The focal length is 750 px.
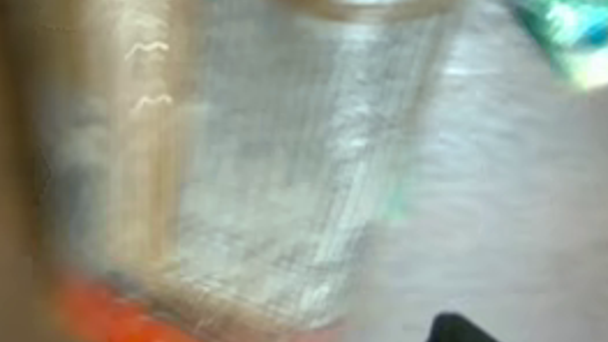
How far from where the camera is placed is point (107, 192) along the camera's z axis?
22.2 cm

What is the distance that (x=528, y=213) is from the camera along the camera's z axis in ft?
0.838

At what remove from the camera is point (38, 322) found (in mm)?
254

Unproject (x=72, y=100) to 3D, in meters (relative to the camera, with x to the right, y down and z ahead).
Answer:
(-0.063, -0.019, 0.196)

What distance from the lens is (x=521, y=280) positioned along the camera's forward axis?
0.276 m

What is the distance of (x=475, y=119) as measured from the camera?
0.227 meters

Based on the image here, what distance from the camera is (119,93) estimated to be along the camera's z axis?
199 millimetres

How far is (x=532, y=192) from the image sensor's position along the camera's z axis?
25.0cm

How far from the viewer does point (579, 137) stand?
0.782ft

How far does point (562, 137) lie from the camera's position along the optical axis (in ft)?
0.779

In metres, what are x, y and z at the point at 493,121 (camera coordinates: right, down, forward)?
(0.054, -0.015, 0.229)
